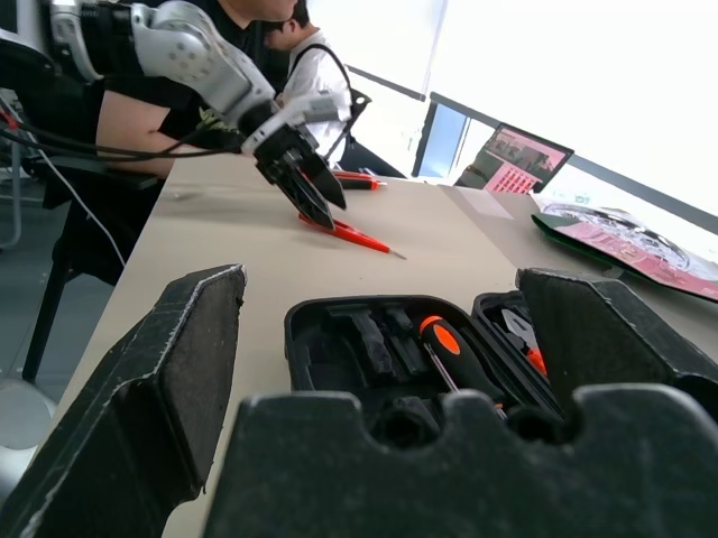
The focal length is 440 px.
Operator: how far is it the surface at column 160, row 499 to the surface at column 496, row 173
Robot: Approx. 1122 millimeters.
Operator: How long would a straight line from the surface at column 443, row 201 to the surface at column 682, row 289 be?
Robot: Approx. 315 millimeters.
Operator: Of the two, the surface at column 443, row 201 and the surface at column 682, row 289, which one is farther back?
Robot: The surface at column 443, row 201.
